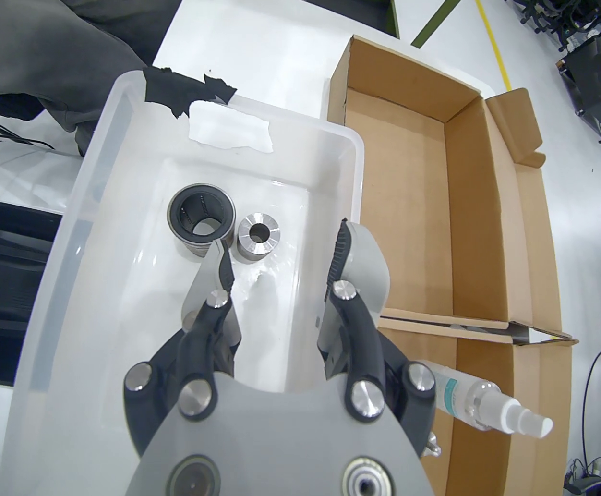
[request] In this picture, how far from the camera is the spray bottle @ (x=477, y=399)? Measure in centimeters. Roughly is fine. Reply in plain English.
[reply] 18 centimeters.
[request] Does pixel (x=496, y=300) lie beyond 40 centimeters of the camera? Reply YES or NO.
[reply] NO
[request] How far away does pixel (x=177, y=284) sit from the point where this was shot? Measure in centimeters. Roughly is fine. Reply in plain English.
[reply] That's 23 centimeters.
